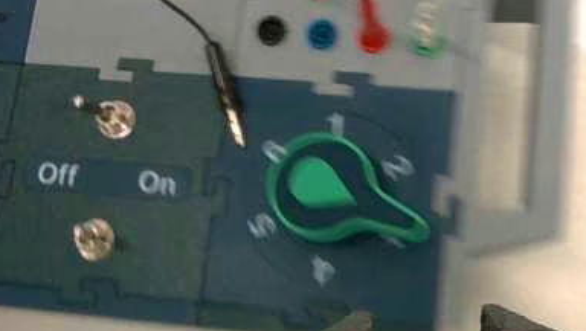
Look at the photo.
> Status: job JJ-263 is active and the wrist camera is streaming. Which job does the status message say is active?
The active job is JJ-263.
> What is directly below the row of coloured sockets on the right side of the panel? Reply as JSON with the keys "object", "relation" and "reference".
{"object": "green rotary knob", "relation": "below", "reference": "row of coloured sockets"}
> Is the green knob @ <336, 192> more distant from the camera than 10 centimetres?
yep
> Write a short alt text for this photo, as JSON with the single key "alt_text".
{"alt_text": "A panel with a green rotary knob, two metal toggle switches, coloured sockets and a dangling black probe."}
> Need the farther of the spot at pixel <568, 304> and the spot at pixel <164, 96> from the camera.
the spot at pixel <164, 96>
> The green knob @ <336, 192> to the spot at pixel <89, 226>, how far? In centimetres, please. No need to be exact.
11 centimetres
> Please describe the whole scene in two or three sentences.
The photo shows a slightly blurry, tilted view of a panel made of interlocking dark green, blue and grey pieces. A green rotary knob surrounded by numbers sits on the blue piece, and two metal toggle switches sit on the green piece with Off and On labels. A black probe with a metal tip hangs on a wire between them, and a row of coloured sockets runs along the top.
